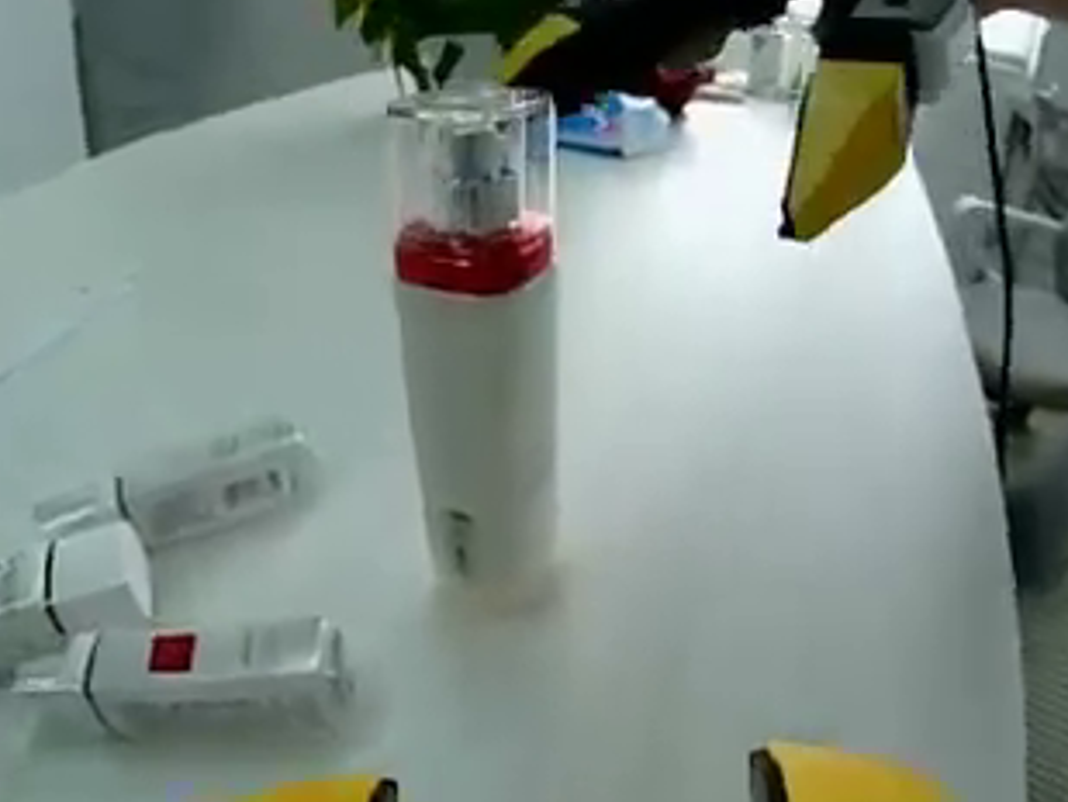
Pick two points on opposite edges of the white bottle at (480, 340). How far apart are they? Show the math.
Physical span: about 4.2 cm
Opposite edges: (403, 342), (555, 339)
Span in the image = sqrt((555 - 403)^2 + (342 - 339)^2) = 152 px
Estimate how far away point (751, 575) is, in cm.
26.5
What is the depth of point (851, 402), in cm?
36.9
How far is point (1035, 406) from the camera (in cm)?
115.0
